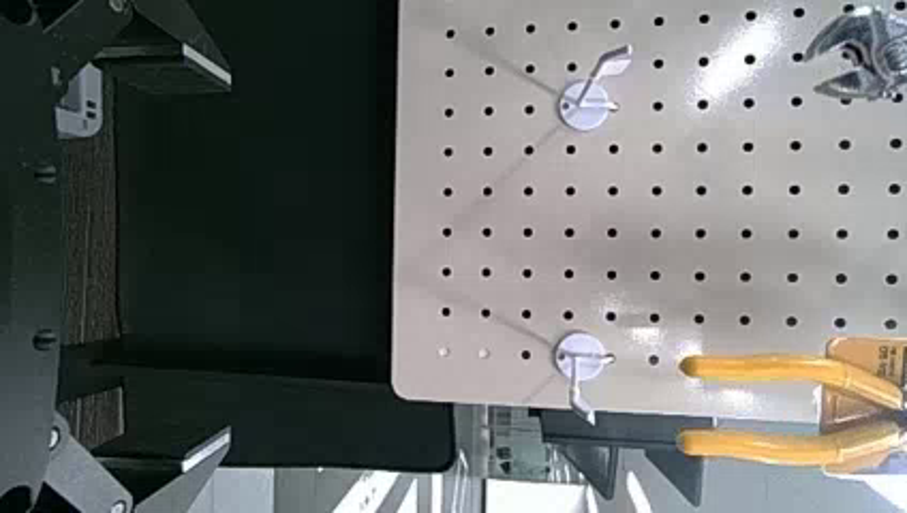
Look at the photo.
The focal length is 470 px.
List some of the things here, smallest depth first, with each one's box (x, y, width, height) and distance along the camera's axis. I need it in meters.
pliers with yellow handles: [678, 355, 229, 113]; 0.222 m
white pegboard: [394, 0, 513, 421]; 0.306 m
white hook: [554, 333, 62, 92]; 0.319 m

